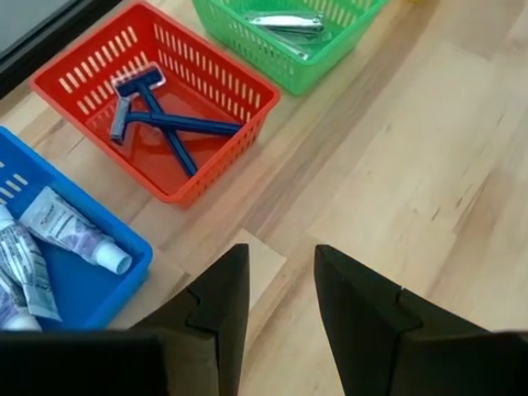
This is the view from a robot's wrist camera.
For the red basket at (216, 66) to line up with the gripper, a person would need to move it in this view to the right.
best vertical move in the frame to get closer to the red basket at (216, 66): up
